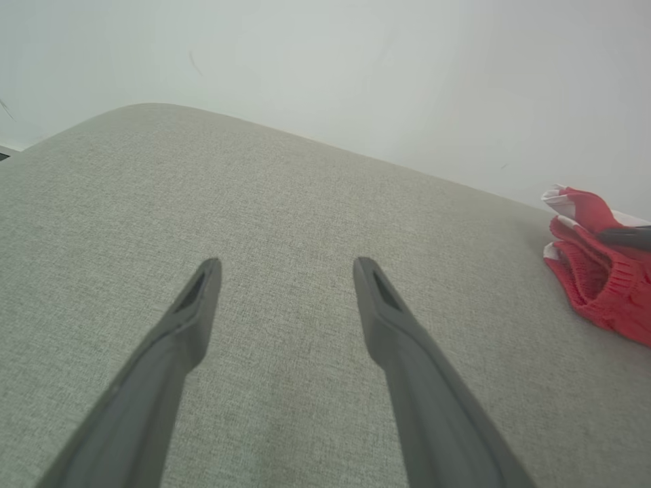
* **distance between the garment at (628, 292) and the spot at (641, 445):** 102 millimetres.
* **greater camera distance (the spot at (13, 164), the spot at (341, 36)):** The spot at (341, 36).
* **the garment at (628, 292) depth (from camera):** 252 millimetres.
